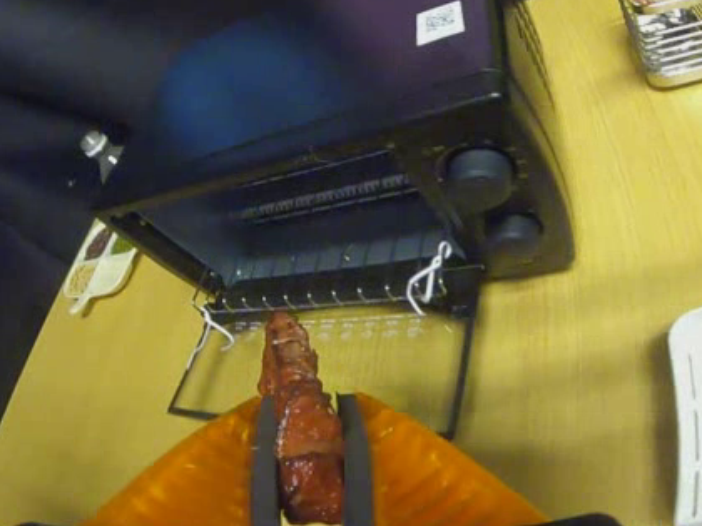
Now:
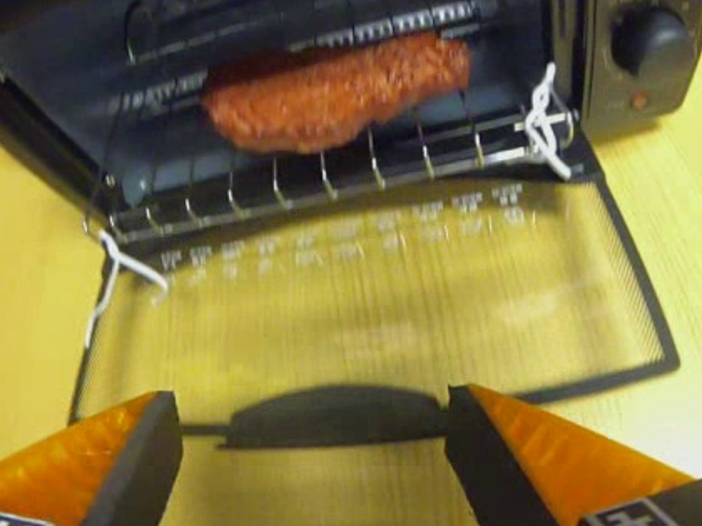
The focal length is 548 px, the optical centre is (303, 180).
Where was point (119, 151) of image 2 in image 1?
[219, 254]
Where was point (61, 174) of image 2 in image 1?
[182, 271]
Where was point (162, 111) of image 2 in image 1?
[248, 228]
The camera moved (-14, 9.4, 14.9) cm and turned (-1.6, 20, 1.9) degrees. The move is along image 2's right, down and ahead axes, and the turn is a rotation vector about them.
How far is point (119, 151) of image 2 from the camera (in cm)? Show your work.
In image 1: (219, 254)
Lens distortion: too large to triangulate
Depth by eye: about 30.0 cm
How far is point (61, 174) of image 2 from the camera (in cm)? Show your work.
In image 1: (182, 271)
Lens distortion: too large to triangulate
Depth by eye: about 27.1 cm
